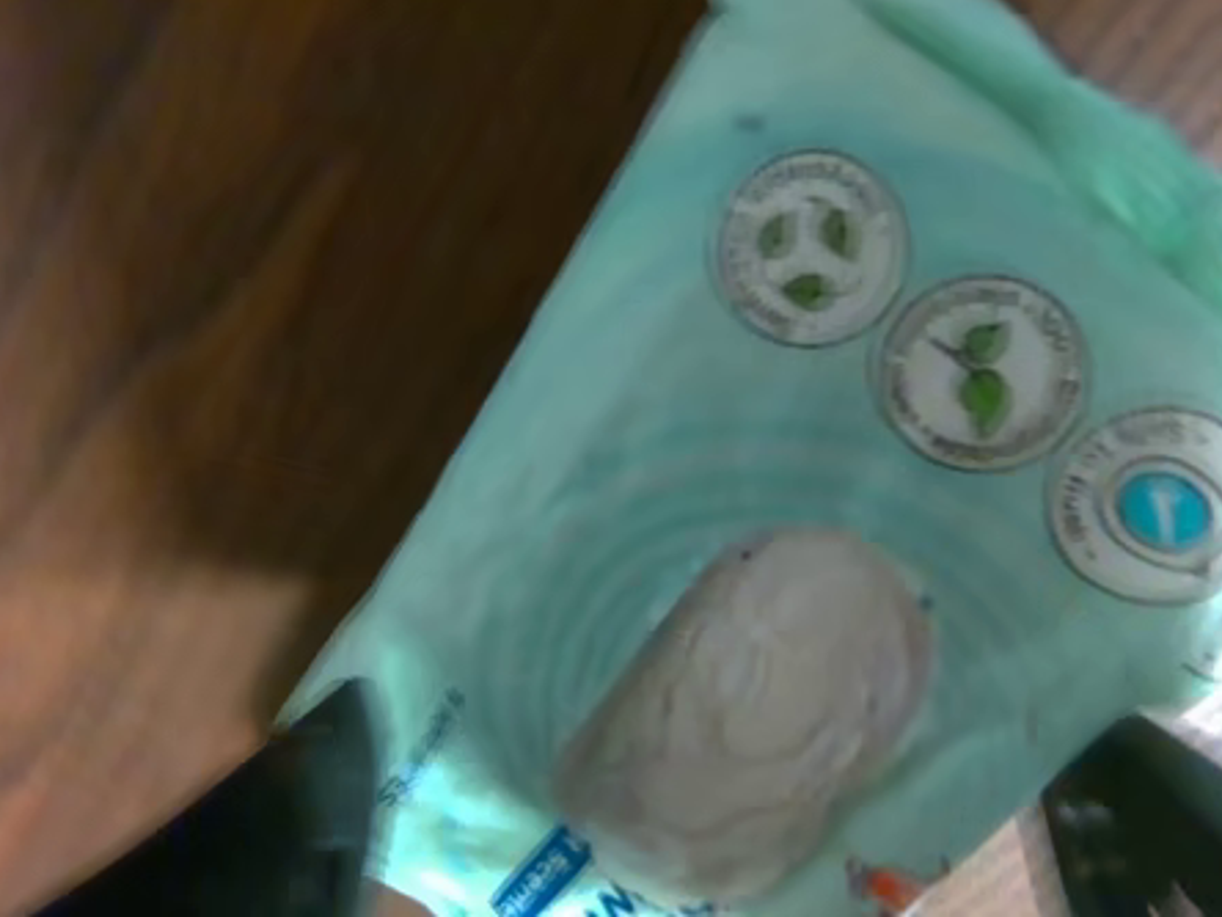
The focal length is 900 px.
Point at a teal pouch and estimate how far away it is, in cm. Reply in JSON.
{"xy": [939, 466], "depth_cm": 6.8}
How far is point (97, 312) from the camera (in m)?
0.104
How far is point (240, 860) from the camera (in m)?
0.063
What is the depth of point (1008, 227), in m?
0.065
